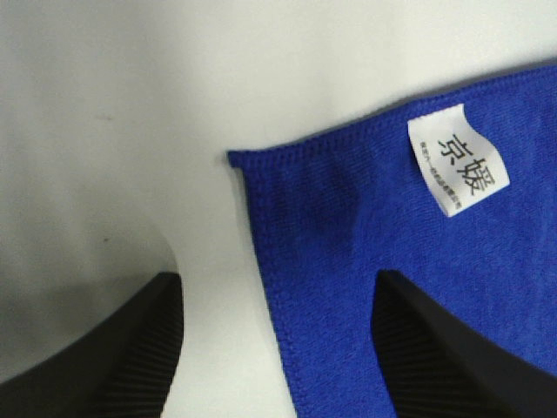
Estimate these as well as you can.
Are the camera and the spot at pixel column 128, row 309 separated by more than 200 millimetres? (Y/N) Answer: N.
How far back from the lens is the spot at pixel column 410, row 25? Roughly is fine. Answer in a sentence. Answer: Along the camera's viewing axis, the spot at pixel column 410, row 25 is 137 millimetres out.
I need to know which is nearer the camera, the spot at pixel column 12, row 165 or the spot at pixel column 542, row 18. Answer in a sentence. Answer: Depth-wise, of the spot at pixel column 12, row 165 and the spot at pixel column 542, row 18, the nearer is the spot at pixel column 12, row 165.
